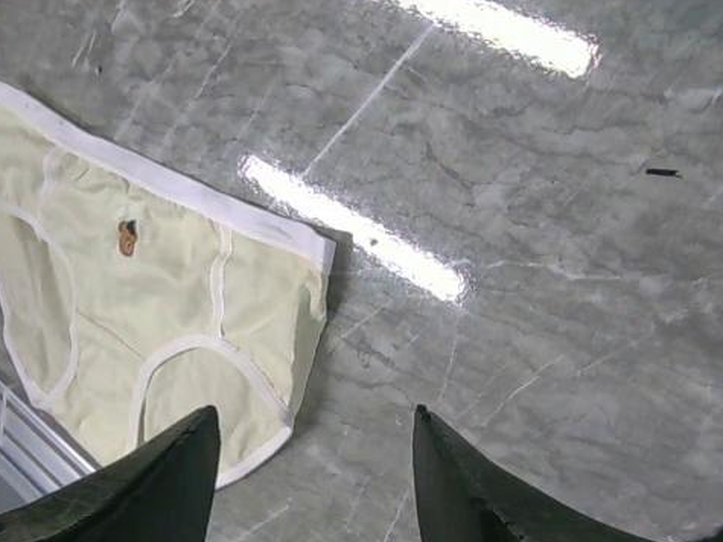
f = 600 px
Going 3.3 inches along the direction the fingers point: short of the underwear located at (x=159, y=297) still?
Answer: yes
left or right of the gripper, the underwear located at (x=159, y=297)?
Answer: Left!
